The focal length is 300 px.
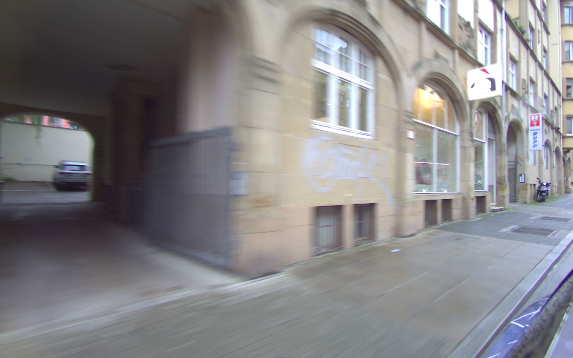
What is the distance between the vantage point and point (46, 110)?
12689 millimetres

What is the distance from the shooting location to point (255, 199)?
4.24m

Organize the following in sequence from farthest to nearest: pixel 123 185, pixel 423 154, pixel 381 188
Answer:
1. pixel 423 154
2. pixel 123 185
3. pixel 381 188

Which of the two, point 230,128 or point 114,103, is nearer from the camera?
point 230,128

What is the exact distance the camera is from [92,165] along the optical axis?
540 inches

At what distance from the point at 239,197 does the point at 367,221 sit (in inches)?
142

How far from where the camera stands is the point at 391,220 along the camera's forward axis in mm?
6919

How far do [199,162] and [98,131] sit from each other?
11.7 meters

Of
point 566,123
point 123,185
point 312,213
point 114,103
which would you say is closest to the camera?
point 312,213

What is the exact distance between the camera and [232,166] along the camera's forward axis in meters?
4.48

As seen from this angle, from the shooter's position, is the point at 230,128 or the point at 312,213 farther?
the point at 312,213

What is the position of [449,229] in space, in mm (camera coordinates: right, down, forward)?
(4410, 1380, 7814)

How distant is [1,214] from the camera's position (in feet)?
29.4

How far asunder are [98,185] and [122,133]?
6.65 meters

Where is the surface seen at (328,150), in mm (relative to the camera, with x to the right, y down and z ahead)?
(843, -446, 5506)

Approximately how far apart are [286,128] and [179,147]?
1.99 m

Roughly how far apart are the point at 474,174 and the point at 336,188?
9.45 m

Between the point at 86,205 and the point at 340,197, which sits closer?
the point at 340,197

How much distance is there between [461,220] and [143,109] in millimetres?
11359

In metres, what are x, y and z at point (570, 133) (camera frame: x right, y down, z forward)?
(24.90, -3.47, 25.61)

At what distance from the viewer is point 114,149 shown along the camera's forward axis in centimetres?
992

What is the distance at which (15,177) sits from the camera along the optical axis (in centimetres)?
2126

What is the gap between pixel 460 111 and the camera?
1005cm
